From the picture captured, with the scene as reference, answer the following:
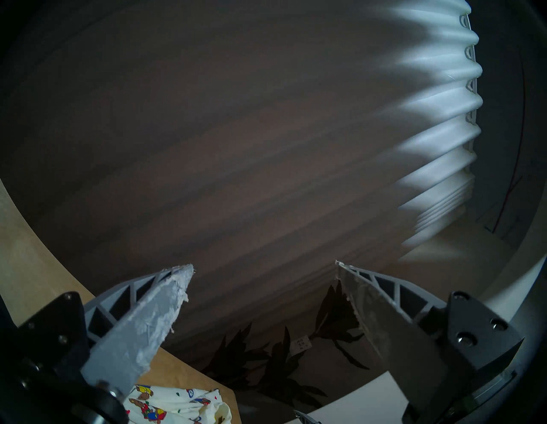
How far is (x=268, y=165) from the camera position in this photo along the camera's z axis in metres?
0.84

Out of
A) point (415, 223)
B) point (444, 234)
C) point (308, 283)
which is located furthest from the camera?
point (444, 234)

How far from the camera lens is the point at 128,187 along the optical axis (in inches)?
27.55

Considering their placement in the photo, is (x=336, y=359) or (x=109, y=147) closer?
(x=109, y=147)

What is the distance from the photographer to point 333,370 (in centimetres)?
104.1

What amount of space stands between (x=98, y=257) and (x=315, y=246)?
1032mm

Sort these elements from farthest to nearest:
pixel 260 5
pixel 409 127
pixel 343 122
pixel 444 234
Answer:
pixel 444 234, pixel 409 127, pixel 343 122, pixel 260 5

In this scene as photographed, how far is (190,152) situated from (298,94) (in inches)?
17.87

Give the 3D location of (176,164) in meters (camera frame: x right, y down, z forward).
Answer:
(-0.330, -0.163, 0.725)

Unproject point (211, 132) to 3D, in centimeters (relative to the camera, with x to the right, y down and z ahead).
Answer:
(-20.1, -27.4, 71.6)

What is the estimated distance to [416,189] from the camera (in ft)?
4.12

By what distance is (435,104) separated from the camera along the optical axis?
1.01 meters

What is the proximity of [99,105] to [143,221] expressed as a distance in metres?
0.43

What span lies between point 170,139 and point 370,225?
1.15 metres

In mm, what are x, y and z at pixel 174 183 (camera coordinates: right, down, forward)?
(-351, -100, 751)

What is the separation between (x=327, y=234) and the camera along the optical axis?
3.689 ft

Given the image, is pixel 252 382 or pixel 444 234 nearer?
pixel 252 382

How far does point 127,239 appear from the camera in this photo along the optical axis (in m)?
0.79

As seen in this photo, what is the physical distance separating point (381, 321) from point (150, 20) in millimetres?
823

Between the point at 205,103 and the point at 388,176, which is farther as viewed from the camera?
the point at 388,176

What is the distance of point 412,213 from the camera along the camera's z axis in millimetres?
1342

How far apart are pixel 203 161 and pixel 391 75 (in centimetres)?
91.8

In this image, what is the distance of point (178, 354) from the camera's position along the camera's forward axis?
1.25 metres
